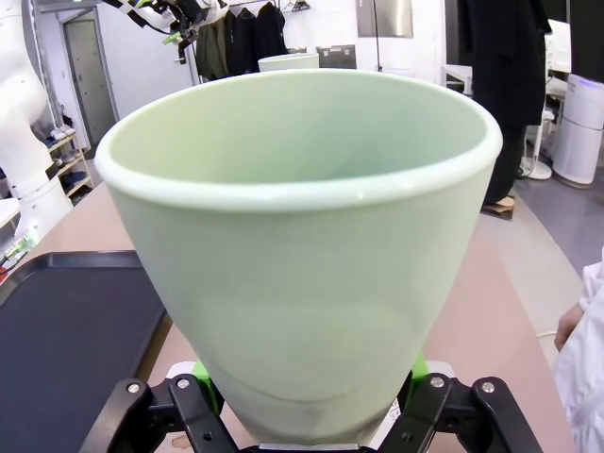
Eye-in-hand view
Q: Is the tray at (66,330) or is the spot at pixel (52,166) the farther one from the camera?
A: spot at pixel (52,166)
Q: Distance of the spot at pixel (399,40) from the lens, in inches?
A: 125.6
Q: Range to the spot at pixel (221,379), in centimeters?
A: 8.0
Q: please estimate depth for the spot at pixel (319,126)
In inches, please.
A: 4.2
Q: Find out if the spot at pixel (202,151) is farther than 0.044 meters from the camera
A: Yes.
